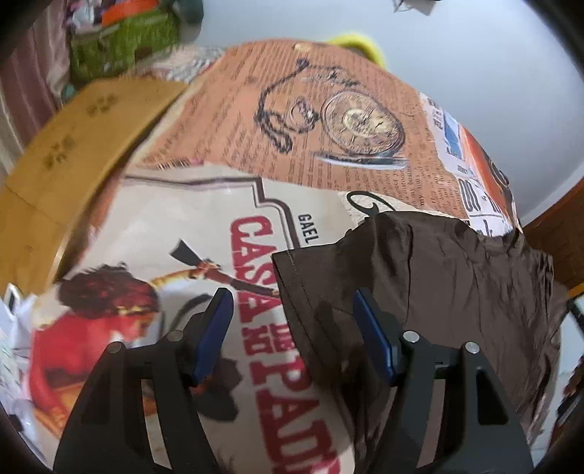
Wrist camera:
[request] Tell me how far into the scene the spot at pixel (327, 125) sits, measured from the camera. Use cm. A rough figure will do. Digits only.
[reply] 33
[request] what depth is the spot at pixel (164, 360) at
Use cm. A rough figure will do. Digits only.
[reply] 6
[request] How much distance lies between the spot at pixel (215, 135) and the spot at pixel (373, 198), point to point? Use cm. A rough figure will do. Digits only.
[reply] 23
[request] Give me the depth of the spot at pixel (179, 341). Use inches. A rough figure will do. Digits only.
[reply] 3
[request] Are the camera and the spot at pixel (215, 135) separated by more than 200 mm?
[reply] Yes
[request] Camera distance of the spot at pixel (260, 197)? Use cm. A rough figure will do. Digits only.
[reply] 26
